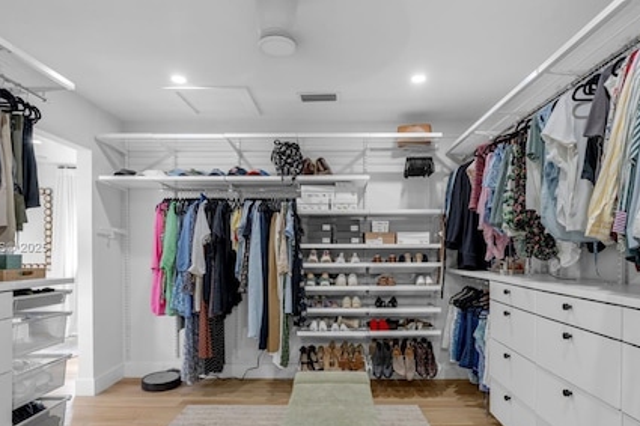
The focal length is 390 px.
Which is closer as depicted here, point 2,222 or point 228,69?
point 2,222

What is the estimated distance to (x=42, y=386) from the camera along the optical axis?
2.22 meters

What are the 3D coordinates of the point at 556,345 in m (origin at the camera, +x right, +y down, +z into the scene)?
(1.17, 0.65, 1.84)

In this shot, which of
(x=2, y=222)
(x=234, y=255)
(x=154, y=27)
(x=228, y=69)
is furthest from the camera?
(x=234, y=255)

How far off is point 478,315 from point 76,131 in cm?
360

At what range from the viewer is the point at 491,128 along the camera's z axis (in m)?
3.47

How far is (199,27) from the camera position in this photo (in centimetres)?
241

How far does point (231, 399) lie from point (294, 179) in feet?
6.34

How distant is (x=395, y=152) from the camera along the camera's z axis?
3.91 m

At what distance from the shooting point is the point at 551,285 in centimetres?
196

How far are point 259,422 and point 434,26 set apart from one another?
2815mm

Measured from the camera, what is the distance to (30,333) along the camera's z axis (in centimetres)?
228

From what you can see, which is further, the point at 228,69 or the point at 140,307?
the point at 140,307

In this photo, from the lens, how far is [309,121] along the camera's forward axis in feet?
13.0

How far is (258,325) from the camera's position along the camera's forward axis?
130 inches

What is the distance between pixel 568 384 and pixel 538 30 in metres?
1.96

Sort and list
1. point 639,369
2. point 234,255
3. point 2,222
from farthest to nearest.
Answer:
point 234,255 → point 2,222 → point 639,369

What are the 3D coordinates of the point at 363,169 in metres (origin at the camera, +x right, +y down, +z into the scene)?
(0.43, -0.40, 3.85)

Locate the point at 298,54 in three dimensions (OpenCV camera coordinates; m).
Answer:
(-0.13, -1.02, 2.71)

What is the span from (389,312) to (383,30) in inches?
85.9

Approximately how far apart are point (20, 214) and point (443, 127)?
340 cm

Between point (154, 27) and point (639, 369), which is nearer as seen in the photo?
point (639, 369)

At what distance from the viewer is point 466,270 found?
342 centimetres
